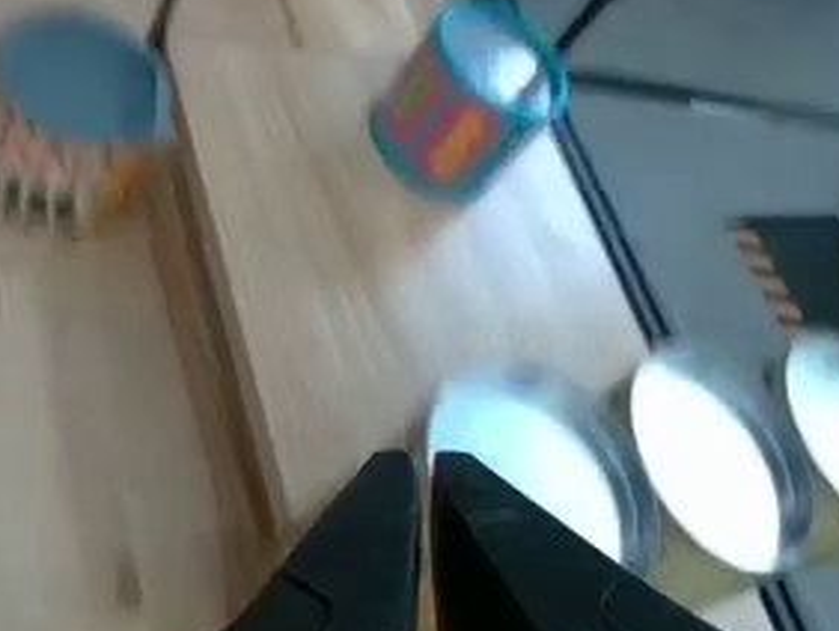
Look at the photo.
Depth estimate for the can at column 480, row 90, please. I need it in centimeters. roughly 37.3 cm
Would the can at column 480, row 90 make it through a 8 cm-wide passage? yes
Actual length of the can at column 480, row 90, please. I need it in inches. roughly 3.3 in
